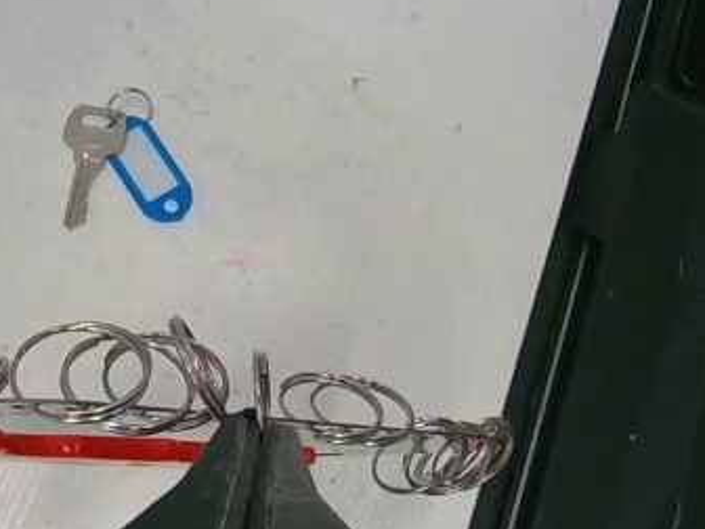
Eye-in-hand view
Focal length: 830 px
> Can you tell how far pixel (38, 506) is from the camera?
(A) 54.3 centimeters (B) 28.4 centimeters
(B)
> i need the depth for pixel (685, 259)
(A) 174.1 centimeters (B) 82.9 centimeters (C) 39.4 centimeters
(C)
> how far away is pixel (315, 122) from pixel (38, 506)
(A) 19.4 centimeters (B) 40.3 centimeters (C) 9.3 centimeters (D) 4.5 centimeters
(A)
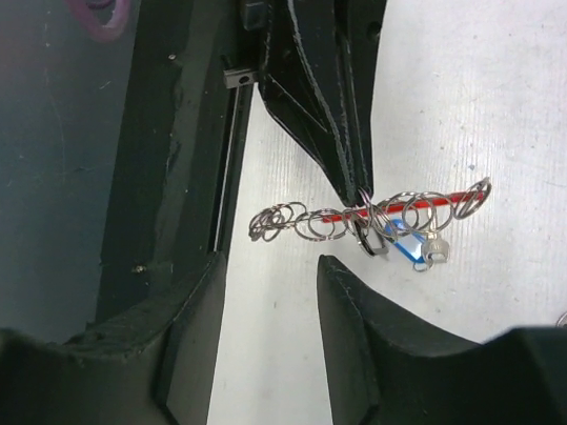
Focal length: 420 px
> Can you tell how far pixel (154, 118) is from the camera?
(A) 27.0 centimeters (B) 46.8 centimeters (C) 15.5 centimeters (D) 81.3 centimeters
(B)
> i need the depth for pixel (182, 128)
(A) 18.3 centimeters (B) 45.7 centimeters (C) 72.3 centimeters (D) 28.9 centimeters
(B)
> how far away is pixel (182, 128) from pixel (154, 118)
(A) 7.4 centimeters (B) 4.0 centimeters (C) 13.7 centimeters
(B)
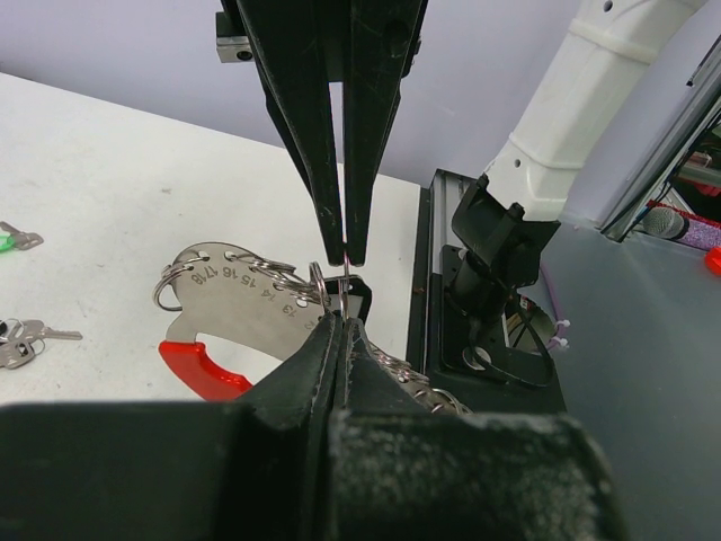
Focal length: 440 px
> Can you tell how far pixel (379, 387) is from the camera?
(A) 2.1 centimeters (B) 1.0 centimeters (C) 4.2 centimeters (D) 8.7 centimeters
(D)
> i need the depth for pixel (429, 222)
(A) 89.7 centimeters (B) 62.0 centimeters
(B)
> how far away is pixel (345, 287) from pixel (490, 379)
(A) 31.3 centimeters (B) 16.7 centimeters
(A)
